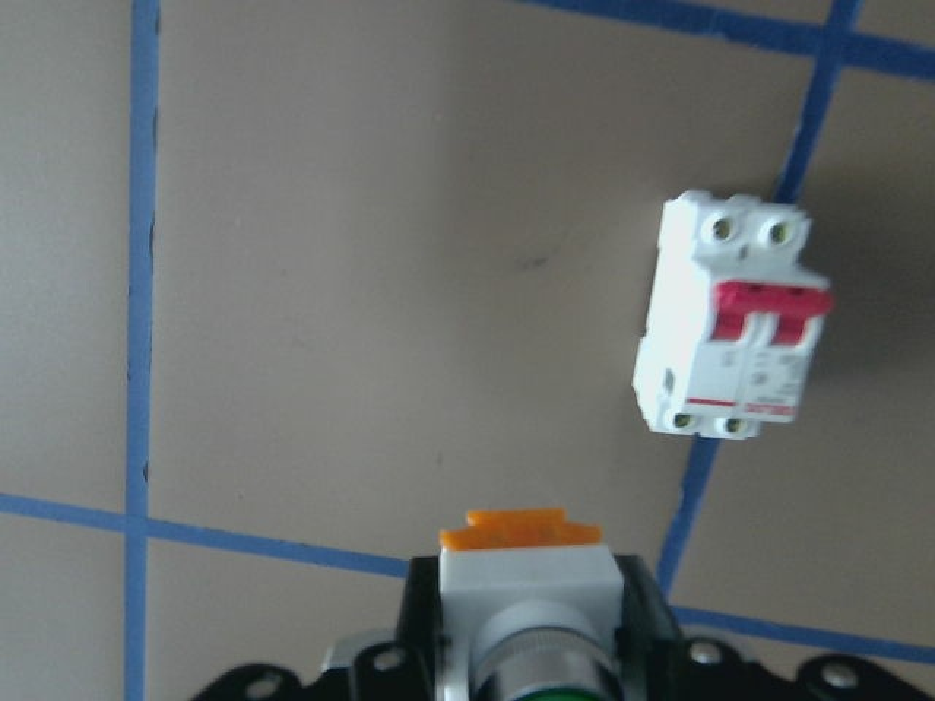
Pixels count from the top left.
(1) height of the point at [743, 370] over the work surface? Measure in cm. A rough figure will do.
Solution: Approximately 5 cm.
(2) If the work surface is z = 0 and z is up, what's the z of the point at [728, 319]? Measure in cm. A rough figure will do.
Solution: Approximately 5 cm.
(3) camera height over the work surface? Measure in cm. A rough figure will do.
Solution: Approximately 25 cm.
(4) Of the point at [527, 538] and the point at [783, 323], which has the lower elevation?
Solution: The point at [783, 323].
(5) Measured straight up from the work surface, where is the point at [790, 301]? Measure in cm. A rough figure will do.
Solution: Approximately 5 cm.
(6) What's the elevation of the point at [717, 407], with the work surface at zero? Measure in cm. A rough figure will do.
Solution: Approximately 4 cm.
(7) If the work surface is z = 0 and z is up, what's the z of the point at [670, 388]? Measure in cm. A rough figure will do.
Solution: Approximately 3 cm.
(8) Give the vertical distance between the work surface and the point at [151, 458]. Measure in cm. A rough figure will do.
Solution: Approximately 0 cm.
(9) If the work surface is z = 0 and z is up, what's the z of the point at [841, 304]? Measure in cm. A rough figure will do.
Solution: Approximately 0 cm.
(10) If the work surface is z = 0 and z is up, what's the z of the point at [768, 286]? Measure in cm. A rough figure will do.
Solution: Approximately 5 cm.
